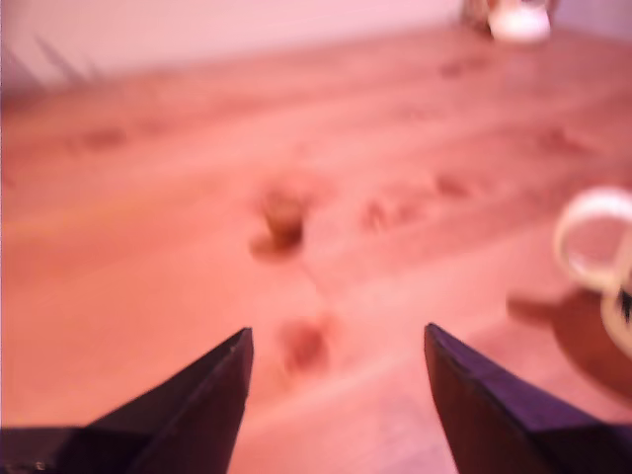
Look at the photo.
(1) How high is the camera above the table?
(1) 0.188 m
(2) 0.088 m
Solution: 1
